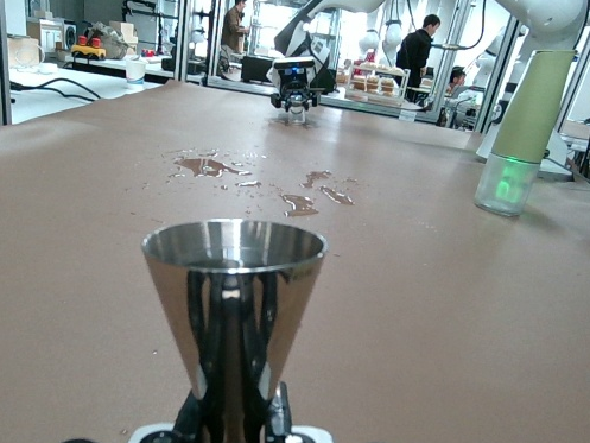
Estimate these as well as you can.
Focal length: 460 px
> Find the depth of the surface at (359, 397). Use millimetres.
Depth: 264 millimetres.
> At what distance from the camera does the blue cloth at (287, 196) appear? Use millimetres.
I can't find the blue cloth in this picture.
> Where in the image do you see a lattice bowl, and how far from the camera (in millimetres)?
I don't see any lattice bowl in this image.
